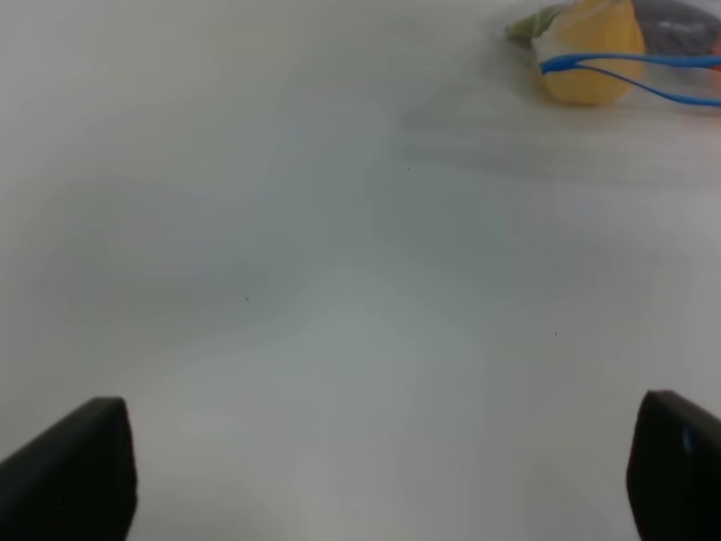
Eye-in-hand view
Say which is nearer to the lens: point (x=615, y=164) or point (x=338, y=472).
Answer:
Point (x=338, y=472).
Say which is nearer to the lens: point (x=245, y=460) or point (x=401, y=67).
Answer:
Point (x=245, y=460).
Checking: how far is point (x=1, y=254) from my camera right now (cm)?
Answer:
45.1 cm.
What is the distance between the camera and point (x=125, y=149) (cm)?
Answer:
51.4 cm.
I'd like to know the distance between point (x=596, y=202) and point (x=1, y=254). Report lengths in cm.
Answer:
40.5 cm.
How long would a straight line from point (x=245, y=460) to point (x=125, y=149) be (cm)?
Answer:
25.8 cm.
